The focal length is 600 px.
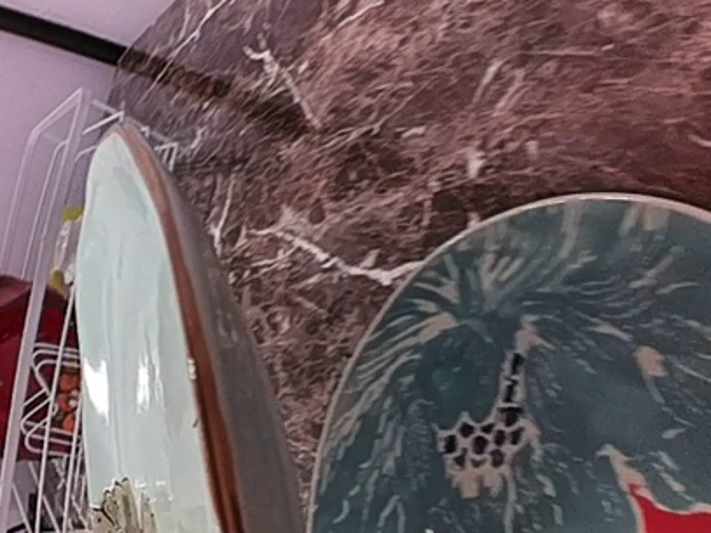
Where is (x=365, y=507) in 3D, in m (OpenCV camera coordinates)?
(0.006, 0.097, 0.229)

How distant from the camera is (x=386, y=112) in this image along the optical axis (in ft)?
1.040

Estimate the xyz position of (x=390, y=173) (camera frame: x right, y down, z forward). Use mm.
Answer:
(18, -47, 304)

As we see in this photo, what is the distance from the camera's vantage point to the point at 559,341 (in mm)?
188

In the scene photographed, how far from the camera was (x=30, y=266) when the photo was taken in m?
0.807

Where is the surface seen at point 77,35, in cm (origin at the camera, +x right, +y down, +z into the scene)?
(-43.7, -37.6, 84.0)

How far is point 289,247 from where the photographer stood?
0.362 meters

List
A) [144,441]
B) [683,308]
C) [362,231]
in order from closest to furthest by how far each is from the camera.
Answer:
[683,308]
[144,441]
[362,231]

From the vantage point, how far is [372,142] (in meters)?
0.321

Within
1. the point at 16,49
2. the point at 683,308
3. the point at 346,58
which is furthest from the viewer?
the point at 16,49

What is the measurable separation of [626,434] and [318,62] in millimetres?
304

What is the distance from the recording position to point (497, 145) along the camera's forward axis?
0.254 metres

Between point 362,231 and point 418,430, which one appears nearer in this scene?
point 418,430

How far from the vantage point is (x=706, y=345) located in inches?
5.73

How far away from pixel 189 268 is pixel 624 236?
0.440 ft

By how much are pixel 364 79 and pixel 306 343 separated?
15.5cm

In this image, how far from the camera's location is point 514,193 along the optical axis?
242 millimetres

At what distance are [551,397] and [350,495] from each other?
0.314 ft

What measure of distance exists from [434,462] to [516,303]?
0.067 meters

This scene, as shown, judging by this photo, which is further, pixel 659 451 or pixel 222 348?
pixel 659 451

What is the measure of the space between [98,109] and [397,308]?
0.818m

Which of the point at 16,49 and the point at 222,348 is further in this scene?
the point at 16,49

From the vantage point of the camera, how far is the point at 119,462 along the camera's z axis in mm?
195
